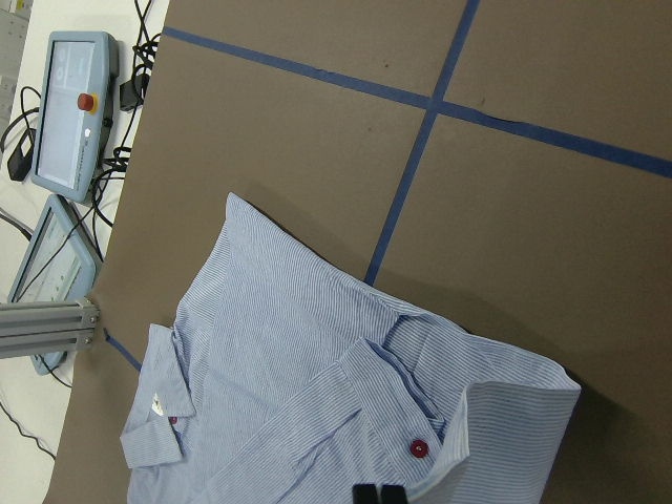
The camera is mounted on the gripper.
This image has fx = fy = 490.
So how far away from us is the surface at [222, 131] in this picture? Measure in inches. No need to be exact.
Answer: Approximately 21 in
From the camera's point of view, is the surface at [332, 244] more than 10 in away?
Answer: Yep
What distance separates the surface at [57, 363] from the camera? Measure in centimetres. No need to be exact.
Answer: Approximately 92 cm
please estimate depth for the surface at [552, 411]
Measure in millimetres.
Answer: Approximately 268 mm
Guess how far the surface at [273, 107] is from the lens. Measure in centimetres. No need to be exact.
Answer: Approximately 49 cm
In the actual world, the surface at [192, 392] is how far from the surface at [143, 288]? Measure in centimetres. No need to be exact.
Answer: Approximately 15 cm
